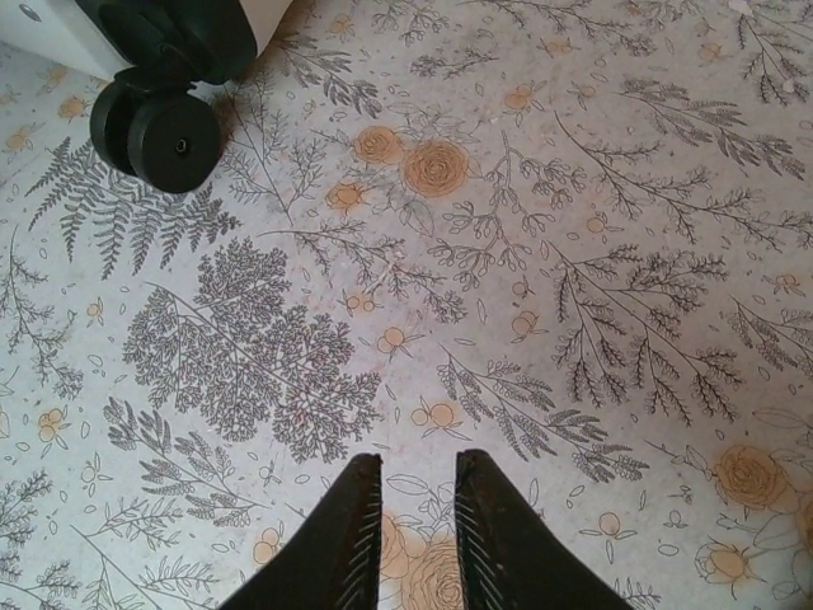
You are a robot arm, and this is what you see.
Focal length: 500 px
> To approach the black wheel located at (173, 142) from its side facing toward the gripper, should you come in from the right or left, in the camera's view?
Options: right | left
right
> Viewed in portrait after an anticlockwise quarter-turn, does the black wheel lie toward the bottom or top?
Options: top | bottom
bottom
